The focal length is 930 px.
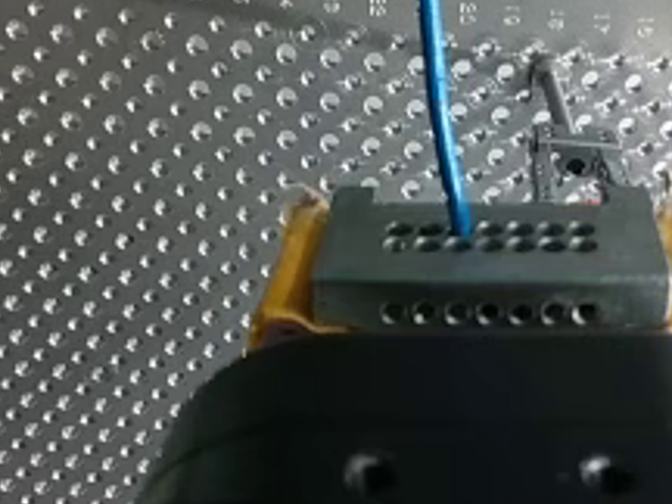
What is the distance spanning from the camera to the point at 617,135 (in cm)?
42.9

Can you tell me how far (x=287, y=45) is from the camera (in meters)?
0.433

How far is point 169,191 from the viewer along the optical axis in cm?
47.1

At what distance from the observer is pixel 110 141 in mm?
464

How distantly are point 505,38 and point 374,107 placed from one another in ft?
0.224

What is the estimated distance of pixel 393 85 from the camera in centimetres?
43.5

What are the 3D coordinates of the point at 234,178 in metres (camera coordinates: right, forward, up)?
(-0.048, 0.464, 0.035)

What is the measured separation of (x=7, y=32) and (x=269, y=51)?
11.7cm

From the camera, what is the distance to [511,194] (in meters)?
0.451

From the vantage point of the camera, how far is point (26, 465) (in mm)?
557

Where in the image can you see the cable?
(434, 54)

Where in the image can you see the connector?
(490, 256)

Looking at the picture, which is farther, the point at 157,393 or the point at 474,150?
the point at 157,393

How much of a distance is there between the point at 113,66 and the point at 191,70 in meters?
0.035

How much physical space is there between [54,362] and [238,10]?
0.219m

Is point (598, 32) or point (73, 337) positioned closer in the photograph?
point (598, 32)

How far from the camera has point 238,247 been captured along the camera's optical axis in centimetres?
48.1

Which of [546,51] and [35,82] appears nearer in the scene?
[546,51]

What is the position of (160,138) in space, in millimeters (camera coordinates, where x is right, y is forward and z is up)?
(-82, 460, 54)
